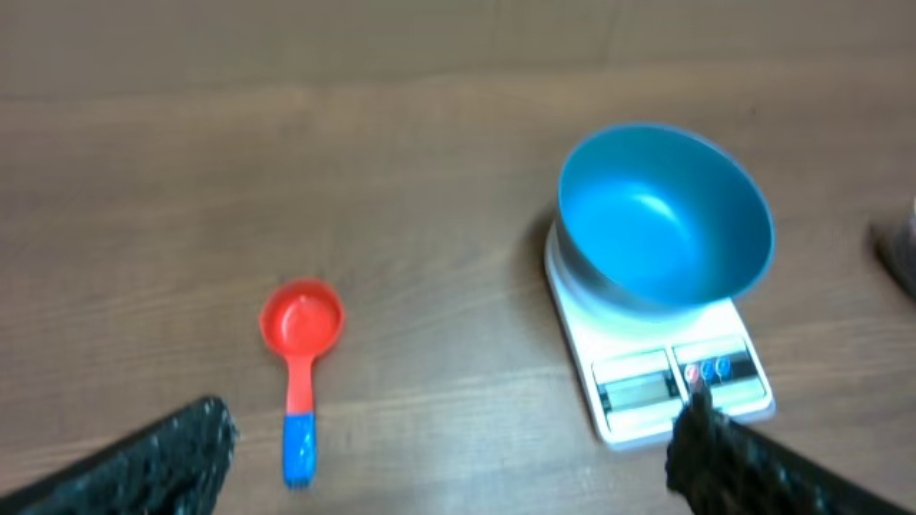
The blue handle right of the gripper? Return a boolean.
false
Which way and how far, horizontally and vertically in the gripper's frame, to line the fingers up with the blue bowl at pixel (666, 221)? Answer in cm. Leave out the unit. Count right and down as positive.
(19.1, 8.5)
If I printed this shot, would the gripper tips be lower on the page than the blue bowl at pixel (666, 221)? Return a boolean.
true
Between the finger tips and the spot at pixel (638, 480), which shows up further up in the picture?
the finger tips
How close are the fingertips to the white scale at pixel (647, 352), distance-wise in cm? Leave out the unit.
33.3
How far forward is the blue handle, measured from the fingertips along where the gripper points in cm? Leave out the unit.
18.5
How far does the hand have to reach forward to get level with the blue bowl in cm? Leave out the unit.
33.1
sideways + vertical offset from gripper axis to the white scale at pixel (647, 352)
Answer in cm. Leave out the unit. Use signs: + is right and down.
(15.7, 16.7)
